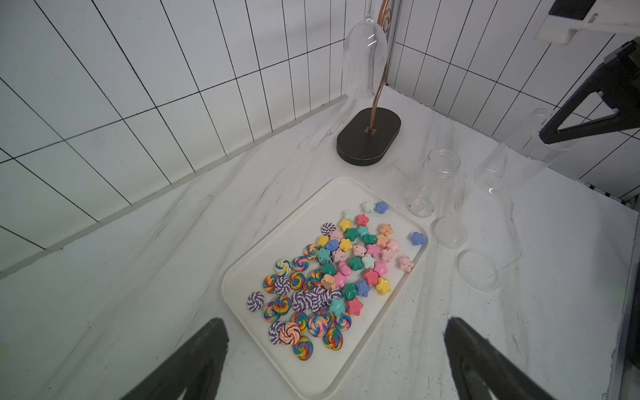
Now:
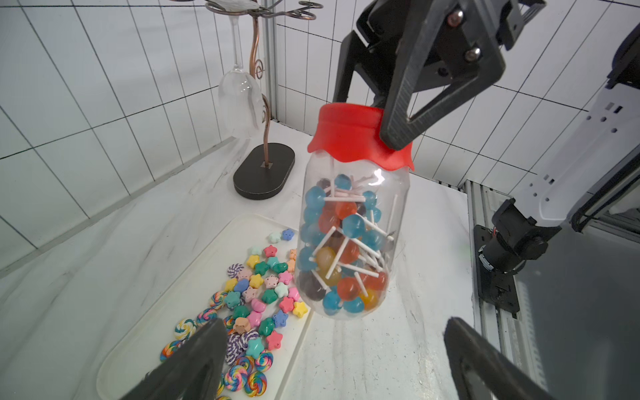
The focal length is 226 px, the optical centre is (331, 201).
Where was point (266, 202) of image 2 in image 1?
[364, 169]
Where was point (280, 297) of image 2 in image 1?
[366, 268]
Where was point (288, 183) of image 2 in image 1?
[389, 153]
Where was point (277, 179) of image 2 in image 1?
[379, 147]
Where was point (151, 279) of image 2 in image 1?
[262, 217]
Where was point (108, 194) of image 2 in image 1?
[239, 138]
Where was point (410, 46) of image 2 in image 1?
moved
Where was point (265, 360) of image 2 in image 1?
[344, 321]
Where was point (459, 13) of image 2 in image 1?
moved
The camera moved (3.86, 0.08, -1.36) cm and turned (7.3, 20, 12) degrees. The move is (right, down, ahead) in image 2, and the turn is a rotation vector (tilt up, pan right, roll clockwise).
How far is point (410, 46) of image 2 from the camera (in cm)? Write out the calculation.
Match in image 1: it moved, so can't triangulate
Estimated depth ≈ 11.2 cm
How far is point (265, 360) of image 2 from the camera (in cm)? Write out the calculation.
Match in image 1: (344, 321)
Lens distortion: small, but non-square pixels can throw off triangulation
Estimated depth ≈ 30.2 cm
